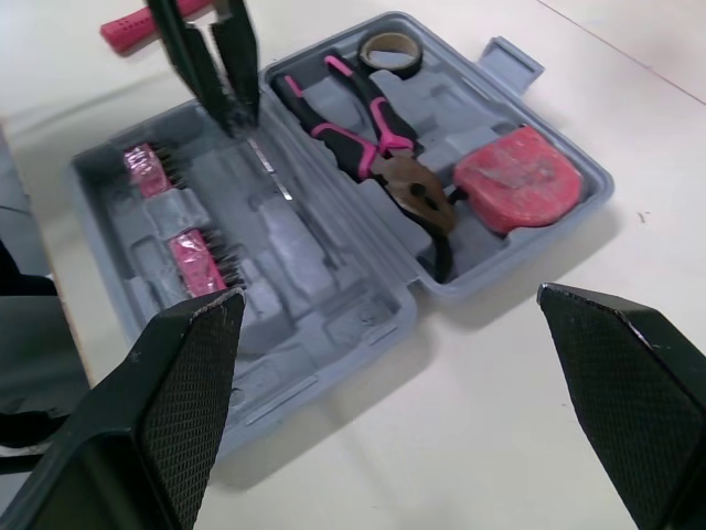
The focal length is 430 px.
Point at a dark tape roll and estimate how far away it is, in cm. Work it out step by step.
Location: (398, 46)
Edge pixels: (358, 48), (422, 58)
Apparent size = sqrt((422 - 358)^2 + (58 - 48)^2) = 65 px
True size: about 4.4 cm
Distance from the camera = focal length * true size / apparent size = 430 * 4.4 / 65 = 29.1 cm
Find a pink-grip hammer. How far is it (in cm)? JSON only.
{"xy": [134, 28], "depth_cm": 33.4}
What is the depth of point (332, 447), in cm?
18.7
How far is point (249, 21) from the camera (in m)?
0.203
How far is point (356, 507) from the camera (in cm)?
17.6
